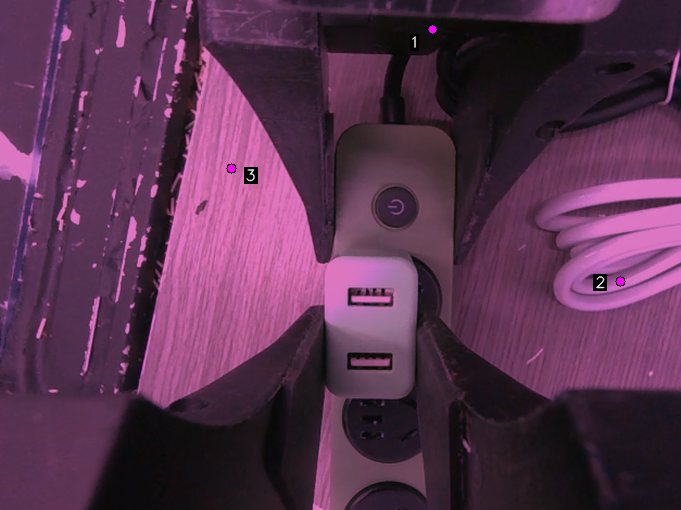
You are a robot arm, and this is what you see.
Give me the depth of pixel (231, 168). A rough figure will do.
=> The camera is 22 cm from pixel (231, 168).
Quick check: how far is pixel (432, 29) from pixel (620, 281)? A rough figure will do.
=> I'd say 13 cm.
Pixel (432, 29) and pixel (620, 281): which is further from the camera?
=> The more distant is pixel (620, 281).
